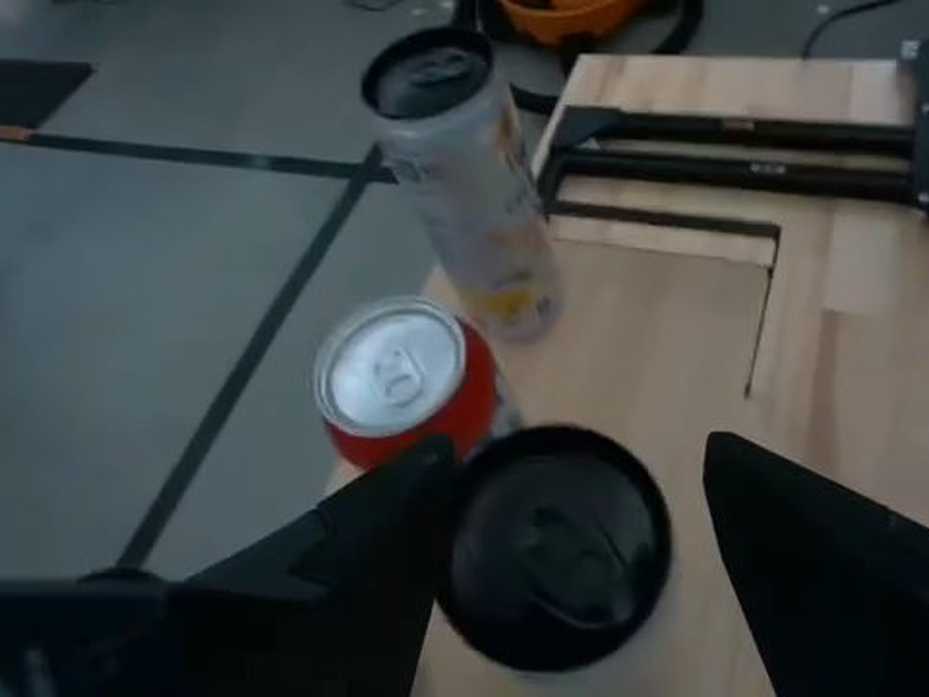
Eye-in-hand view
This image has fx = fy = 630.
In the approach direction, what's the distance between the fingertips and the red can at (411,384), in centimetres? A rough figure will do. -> approximately 9 cm
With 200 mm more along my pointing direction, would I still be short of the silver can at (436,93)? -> nope
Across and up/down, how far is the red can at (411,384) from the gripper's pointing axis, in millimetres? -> 49 mm left; 24 mm down
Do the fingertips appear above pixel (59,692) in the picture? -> yep
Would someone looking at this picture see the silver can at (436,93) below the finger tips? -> nope
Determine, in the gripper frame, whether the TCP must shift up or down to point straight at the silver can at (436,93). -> up
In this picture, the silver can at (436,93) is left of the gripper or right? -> left
